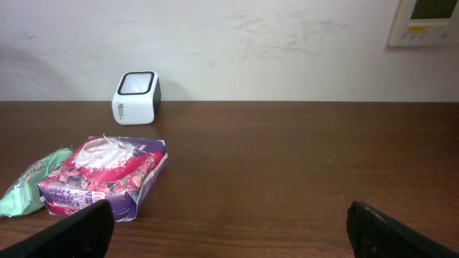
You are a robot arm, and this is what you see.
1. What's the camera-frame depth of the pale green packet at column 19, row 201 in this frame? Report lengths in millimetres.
~283 mm
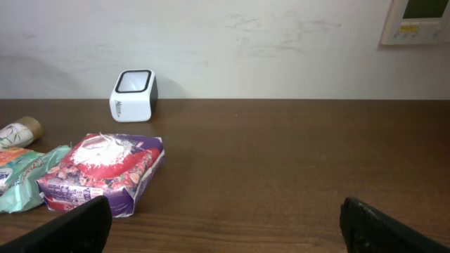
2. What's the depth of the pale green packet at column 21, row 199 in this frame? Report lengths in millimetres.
~283 mm
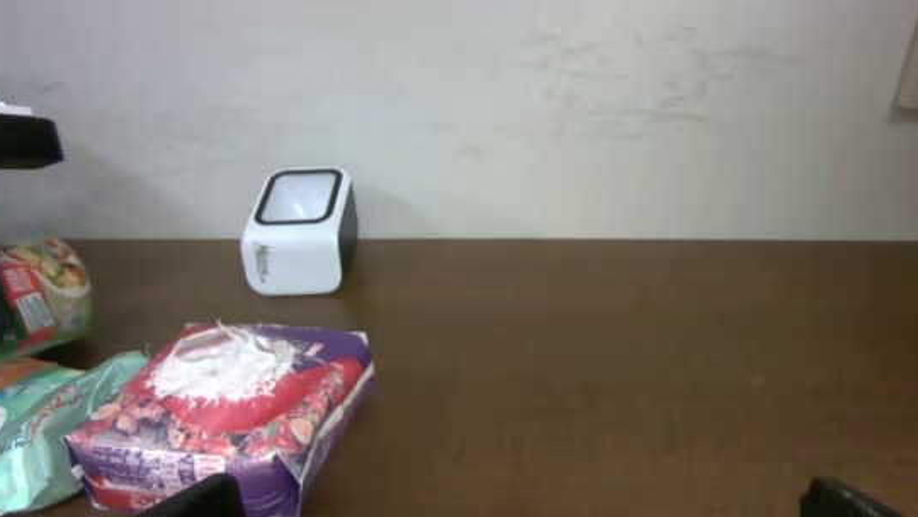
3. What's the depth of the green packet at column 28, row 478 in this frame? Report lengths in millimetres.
~279 mm
